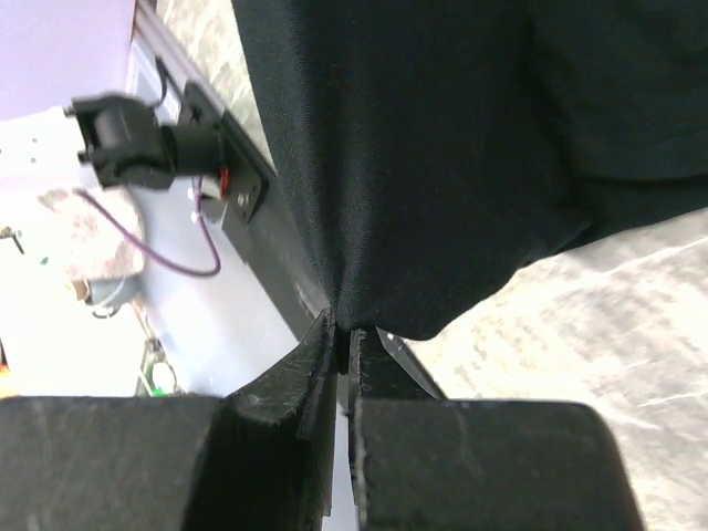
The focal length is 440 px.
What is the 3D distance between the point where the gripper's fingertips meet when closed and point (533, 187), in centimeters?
13.6

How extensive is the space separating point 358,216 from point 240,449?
0.097 metres

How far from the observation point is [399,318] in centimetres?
14.5

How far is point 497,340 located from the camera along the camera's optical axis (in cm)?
30.8

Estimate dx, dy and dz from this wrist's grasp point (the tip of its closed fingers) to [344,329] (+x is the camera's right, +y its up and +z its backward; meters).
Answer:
(0.000, 0.000, 0.028)

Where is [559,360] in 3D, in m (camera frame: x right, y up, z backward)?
(0.127, -0.062, -0.279)

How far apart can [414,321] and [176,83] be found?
22.12 inches

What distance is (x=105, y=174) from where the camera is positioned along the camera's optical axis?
0.416m

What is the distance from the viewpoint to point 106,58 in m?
0.653

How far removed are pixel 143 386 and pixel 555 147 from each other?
0.877 meters

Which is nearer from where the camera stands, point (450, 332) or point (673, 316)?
point (673, 316)

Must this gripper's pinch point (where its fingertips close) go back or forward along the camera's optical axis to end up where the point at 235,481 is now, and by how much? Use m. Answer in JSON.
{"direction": "back", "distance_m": 0.112}

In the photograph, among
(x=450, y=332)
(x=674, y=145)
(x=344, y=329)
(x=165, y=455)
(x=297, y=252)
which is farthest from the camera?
(x=297, y=252)

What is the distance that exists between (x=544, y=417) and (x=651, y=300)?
249mm

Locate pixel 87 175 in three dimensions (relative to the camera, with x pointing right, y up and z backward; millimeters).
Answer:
(-263, 84, -412)

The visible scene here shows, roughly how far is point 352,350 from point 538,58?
217 mm

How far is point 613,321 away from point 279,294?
0.337 metres

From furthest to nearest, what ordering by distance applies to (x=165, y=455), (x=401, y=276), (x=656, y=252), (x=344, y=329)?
(x=656, y=252) > (x=401, y=276) > (x=344, y=329) > (x=165, y=455)

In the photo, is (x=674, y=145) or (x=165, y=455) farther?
(x=674, y=145)

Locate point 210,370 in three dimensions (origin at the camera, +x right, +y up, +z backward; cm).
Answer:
(-23.8, -16.7, -68.0)

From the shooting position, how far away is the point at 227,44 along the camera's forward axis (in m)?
0.479

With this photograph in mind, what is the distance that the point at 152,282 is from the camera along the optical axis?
2.609 feet

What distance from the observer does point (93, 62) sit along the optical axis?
645 millimetres

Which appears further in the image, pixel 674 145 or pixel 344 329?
pixel 674 145

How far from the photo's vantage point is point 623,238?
0.239m

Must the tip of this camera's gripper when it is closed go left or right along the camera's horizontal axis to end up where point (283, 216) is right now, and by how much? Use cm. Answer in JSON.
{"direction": "left", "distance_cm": 7.7}

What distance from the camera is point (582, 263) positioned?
257 mm
